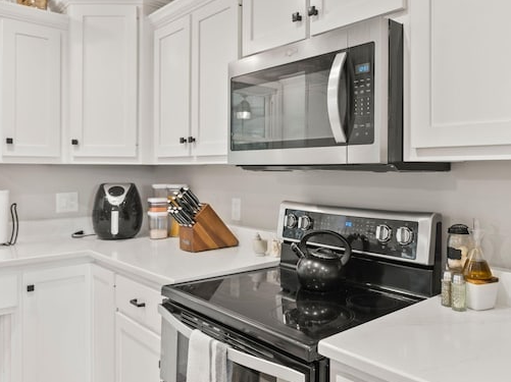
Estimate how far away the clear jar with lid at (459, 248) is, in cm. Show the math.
Opposite edges: (460, 223), (458, 271)
Actual size ≈ 14.9 cm
Size in the image = √((460 − 458)² + (271 − 223)²) = 48 px
Focal length ≈ 440 px
Depth = focal length × actual size / size in the image = 440 × 14.9 / 48 = 136.6 cm
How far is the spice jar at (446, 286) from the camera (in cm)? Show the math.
Opposite edges: (446, 270), (445, 306)
Actual size ≈ 10.8 cm
Size in the image = √((446 − 445)² + (306 − 270)²) = 36 px
Depth = focal length × actual size / size in the image = 440 × 10.8 / 36 = 132.0 cm
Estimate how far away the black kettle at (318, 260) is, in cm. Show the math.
Opposite edges: (290, 247), (351, 247)
Actual size ≈ 20.4 cm
Size in the image = 351 − 290 = 61 px
Depth = focal length × actual size / size in the image = 440 × 20.4 / 61 = 147.1 cm
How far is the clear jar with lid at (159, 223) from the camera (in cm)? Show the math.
Opposite edges: (158, 210), (158, 239)
Actual size ≈ 16.9 cm
Size in the image = 239 − 210 = 29 px
Depth = focal length × actual size / size in the image = 440 × 16.9 / 29 = 256.4 cm
